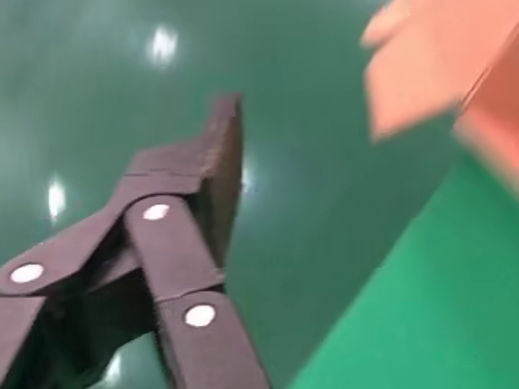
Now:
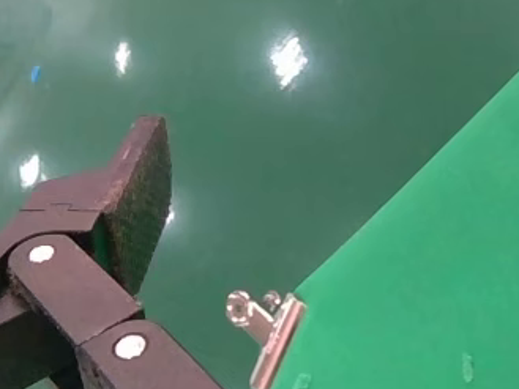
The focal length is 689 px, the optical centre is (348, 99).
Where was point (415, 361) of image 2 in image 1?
out of view
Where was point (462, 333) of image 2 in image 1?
out of view
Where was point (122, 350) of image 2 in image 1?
on the gripper
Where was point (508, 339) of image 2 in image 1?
out of view
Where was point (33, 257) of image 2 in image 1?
on the gripper
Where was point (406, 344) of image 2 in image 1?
out of view
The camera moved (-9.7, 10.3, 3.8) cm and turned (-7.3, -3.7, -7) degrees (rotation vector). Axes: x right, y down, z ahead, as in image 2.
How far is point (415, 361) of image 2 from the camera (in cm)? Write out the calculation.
Same point in image 1: out of view, so can't triangulate
Depth by eye: about 41.4 cm
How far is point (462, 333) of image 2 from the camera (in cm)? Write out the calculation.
Same point in image 1: out of view, so can't triangulate
Depth by eye: about 39.4 cm
